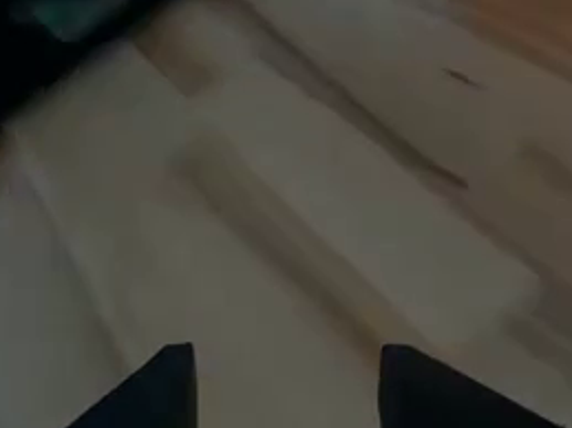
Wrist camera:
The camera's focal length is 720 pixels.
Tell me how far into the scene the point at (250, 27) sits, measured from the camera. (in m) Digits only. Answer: 0.40
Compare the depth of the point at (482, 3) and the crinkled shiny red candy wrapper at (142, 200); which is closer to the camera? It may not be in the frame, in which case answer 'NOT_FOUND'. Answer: NOT_FOUND
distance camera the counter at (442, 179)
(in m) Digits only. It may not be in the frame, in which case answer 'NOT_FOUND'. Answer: 0.28
